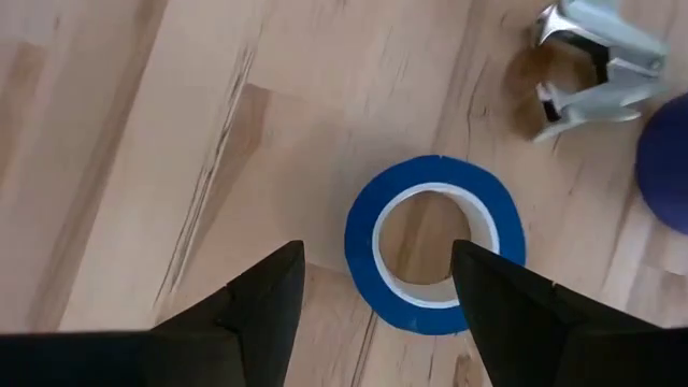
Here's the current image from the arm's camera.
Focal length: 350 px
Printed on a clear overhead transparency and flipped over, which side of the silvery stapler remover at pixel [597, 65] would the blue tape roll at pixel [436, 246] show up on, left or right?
Right.

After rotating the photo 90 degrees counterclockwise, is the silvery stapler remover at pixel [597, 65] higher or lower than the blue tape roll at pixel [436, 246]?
Higher.

